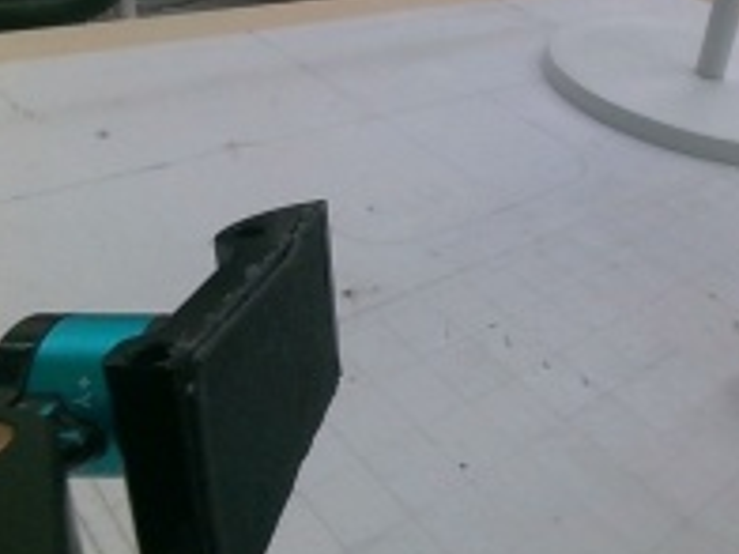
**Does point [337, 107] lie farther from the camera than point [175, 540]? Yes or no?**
yes

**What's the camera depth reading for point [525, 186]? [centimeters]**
37.0

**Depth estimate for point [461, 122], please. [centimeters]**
42.2

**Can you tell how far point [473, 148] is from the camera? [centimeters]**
39.6

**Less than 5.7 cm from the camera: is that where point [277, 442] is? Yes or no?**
no

